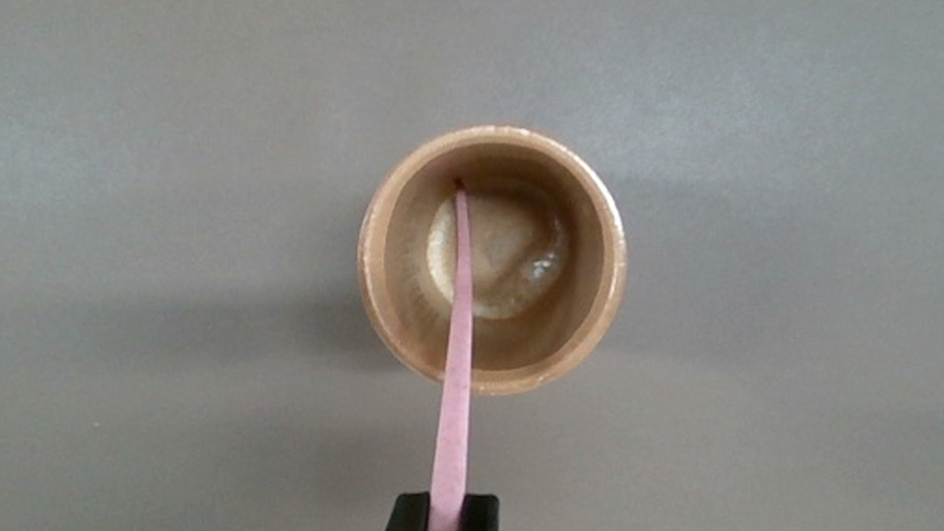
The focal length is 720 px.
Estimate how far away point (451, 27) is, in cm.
33.4
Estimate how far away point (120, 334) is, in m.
0.349
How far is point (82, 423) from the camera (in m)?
0.353
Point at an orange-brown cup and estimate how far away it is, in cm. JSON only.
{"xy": [548, 233], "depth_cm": 29.2}
